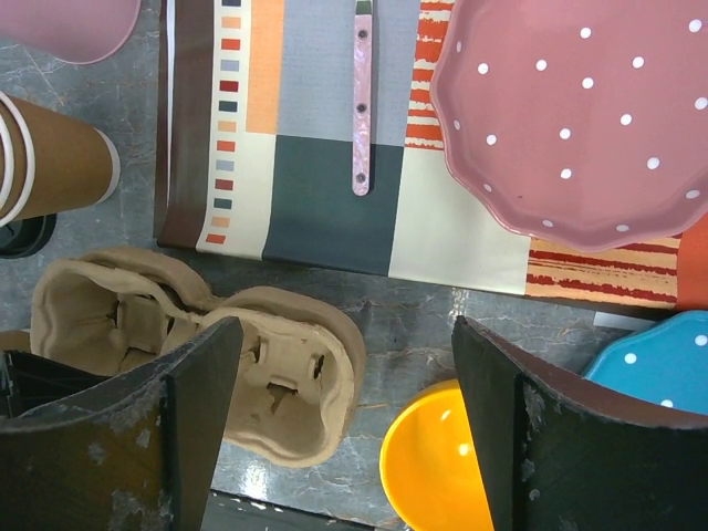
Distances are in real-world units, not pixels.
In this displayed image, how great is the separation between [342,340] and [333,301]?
0.074 metres

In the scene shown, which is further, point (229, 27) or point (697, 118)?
point (229, 27)

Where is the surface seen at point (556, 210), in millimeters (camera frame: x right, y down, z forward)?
(133, -36, 278)

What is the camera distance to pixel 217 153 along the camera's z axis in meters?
0.320

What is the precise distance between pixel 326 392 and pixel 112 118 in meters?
0.264

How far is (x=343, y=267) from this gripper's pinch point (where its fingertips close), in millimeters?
165

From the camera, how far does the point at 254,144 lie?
0.314 metres

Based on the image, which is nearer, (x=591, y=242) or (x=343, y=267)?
(x=591, y=242)

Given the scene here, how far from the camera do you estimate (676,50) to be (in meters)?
0.252

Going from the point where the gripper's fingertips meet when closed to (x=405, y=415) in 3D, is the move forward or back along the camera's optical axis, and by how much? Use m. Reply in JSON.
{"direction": "forward", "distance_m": 0.118}

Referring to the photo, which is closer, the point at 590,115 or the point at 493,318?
the point at 590,115

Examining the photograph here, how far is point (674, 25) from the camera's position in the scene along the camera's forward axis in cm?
25.1

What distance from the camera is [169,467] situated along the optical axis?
0.091m

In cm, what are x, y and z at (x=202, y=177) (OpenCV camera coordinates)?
(-11.2, -6.7, 32.5)

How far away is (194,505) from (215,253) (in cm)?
24.7

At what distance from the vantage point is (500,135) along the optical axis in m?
0.277

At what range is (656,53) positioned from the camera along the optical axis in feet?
0.835

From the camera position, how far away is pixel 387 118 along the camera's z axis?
29.5cm

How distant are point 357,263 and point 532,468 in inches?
9.14

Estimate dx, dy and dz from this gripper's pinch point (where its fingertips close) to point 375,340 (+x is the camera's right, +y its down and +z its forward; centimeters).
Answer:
(2.0, 3.4, 17.5)

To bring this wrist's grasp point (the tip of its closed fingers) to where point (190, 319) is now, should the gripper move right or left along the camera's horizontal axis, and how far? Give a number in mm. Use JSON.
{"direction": "left", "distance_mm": 97}

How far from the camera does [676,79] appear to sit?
255mm

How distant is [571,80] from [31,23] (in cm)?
33.3

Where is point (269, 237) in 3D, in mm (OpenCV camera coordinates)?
(-61, -21, 320)

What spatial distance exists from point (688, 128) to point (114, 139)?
15.54 inches
